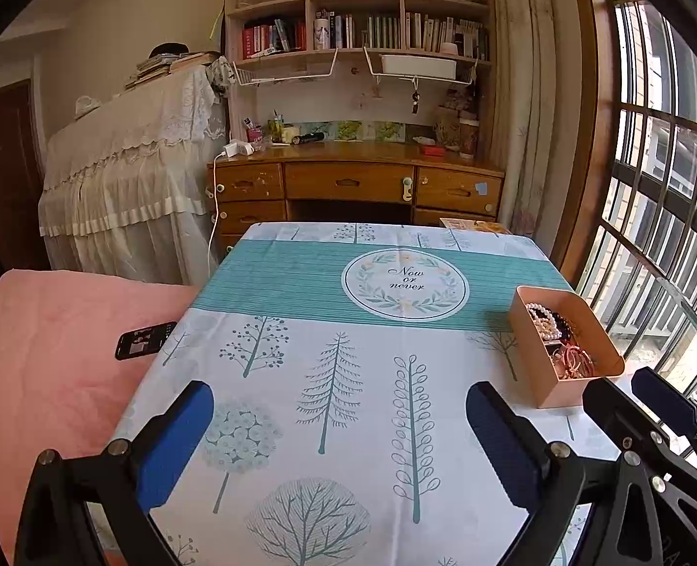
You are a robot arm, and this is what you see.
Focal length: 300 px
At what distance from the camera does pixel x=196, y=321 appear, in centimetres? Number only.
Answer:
39.1
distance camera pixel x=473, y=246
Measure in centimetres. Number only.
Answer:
58.2
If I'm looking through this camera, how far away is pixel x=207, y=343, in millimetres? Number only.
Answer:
354
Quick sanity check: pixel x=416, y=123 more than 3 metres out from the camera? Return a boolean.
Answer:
False
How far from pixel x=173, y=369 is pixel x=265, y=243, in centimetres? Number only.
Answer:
33.5
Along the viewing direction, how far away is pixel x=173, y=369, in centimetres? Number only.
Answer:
31.5
